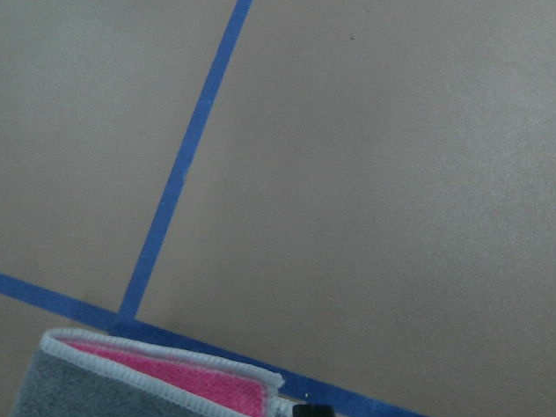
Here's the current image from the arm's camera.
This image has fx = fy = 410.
checking depth order, pixel (395, 226) or pixel (274, 60) nearer the camera? Tell me briefly. Pixel (395, 226) is closer to the camera.
checking depth order, pixel (293, 108) or pixel (426, 316) nearer the camera? Tell me briefly. Pixel (426, 316) is closer to the camera.
checking depth order, pixel (109, 354) or pixel (62, 169) nearer the camera? Tell me briefly. Pixel (109, 354) is closer to the camera.
Please compute the straight-line distance between pixel (426, 316) and pixel (95, 156). Tell me briefly. Straight line: 200 mm.
